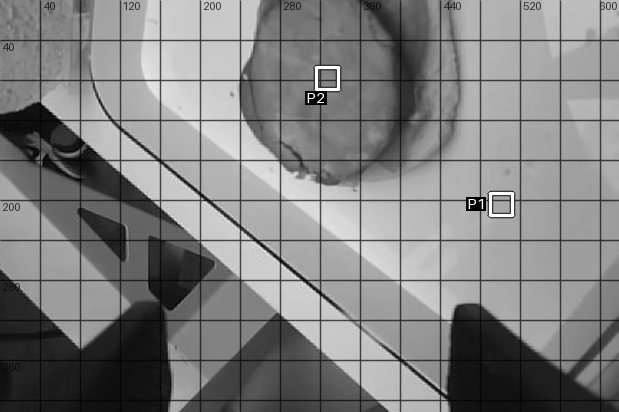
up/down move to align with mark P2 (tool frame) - 0.04 metres up.
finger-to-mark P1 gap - 0.12 metres.
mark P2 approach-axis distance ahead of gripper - 0.09 metres.
